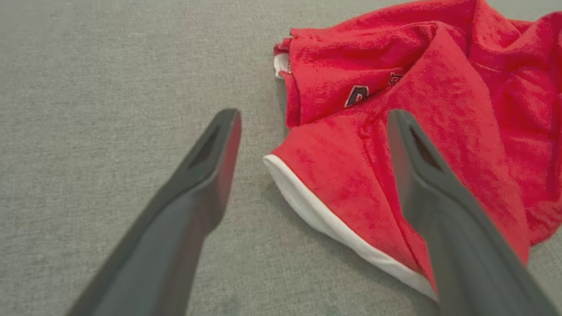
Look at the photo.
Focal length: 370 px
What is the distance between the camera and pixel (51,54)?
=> 271 mm
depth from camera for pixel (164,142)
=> 228 mm
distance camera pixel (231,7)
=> 346 mm
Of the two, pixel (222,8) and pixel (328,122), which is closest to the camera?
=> Pixel (328,122)
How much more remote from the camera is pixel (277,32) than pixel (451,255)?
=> 244 mm
